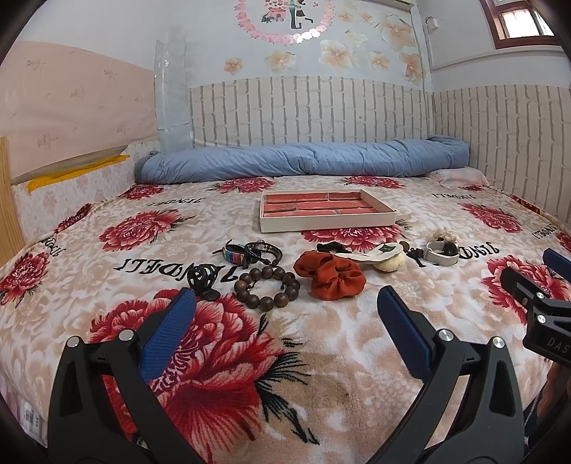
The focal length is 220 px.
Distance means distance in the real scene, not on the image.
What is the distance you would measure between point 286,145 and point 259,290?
104.6 centimetres

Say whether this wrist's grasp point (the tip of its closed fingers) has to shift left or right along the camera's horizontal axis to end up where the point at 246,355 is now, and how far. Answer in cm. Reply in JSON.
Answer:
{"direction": "left", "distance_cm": 4.0}

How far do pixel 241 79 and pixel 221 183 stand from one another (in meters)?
0.820

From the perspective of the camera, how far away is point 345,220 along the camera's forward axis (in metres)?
0.490

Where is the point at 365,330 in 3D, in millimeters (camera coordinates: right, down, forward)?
(94, 121, 227)

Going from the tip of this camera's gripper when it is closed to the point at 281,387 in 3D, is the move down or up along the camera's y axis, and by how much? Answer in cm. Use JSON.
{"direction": "down", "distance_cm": 11.0}

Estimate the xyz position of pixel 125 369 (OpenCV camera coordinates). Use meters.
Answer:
(-0.051, 0.046, 0.045)

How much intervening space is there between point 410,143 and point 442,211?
68.1 cm

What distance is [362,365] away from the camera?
178 millimetres

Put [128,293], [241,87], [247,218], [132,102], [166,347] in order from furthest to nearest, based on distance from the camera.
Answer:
[241,87] → [132,102] → [247,218] → [128,293] → [166,347]

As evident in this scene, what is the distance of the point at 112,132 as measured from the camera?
79.5 centimetres

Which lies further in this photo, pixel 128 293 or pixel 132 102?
pixel 132 102

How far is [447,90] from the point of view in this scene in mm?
1034

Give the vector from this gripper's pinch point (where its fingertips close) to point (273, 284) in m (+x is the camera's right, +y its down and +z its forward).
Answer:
(-0.017, 0.052, 0.200)

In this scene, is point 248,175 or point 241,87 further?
point 241,87

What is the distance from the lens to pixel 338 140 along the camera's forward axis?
1.417 meters

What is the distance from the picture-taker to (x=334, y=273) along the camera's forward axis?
289 mm

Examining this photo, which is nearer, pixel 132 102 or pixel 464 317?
pixel 464 317

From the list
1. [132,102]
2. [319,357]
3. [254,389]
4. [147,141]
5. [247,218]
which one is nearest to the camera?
[254,389]

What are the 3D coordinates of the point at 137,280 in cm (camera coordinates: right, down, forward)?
(-26.1, 9.5, 31.9)

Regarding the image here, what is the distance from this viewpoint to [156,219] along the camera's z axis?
1.888 feet

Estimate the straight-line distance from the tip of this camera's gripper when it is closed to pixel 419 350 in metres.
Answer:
0.085

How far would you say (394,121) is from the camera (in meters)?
1.345

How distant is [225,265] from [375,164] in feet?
3.127

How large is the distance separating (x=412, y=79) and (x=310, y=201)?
1.466 metres

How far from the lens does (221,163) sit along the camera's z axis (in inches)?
41.16

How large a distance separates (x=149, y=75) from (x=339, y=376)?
173.2 centimetres
